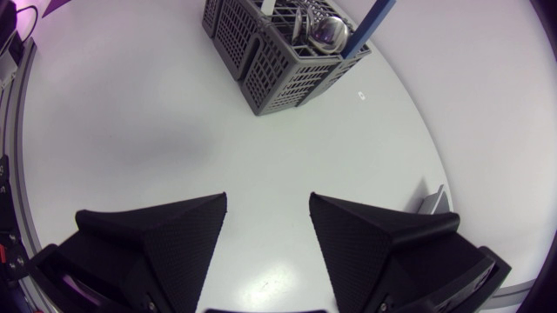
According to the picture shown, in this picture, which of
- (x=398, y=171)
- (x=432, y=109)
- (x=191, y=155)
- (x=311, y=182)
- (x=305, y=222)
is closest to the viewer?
(x=191, y=155)

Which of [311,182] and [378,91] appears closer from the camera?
[311,182]

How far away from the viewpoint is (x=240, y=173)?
0.229 metres

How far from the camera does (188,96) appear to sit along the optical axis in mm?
235

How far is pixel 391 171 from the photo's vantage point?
33.1 centimetres

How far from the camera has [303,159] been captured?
10.48 inches

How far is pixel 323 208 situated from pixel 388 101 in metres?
0.433

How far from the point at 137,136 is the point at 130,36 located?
0.189 metres

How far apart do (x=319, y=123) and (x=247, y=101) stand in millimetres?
116

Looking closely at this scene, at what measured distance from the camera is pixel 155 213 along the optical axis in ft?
0.205

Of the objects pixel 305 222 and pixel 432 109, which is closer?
pixel 305 222

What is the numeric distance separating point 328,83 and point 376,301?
24.5 cm

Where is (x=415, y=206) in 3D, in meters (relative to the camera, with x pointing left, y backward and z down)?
(-0.319, -0.336, 0.132)

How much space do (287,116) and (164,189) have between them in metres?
0.189

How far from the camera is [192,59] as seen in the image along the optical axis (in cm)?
25.6

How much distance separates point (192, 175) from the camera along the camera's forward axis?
0.682 ft

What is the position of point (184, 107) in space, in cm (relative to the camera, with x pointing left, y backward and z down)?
(10.9, -22.9, -5.0)

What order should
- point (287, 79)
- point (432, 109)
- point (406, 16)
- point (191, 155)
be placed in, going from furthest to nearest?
1. point (432, 109)
2. point (406, 16)
3. point (191, 155)
4. point (287, 79)

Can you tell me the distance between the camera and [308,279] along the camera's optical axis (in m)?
0.211

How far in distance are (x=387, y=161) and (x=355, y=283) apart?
0.337m

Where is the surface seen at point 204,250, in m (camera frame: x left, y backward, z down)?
(0.034, -0.088, 0.054)

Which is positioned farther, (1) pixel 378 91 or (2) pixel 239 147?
(1) pixel 378 91

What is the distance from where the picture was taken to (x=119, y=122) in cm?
19.1
